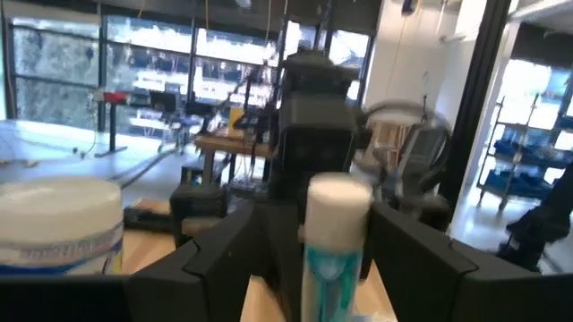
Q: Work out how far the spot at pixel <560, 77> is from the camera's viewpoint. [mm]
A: 4061 millimeters
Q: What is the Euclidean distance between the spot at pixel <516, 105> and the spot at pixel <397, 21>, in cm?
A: 212.8 centimeters
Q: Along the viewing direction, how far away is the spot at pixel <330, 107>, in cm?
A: 19.1 centimeters
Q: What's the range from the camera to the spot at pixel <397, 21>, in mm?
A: 4104 millimeters
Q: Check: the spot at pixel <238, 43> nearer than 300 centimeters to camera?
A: Nope
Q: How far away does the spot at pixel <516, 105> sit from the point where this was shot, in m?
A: 4.185 meters
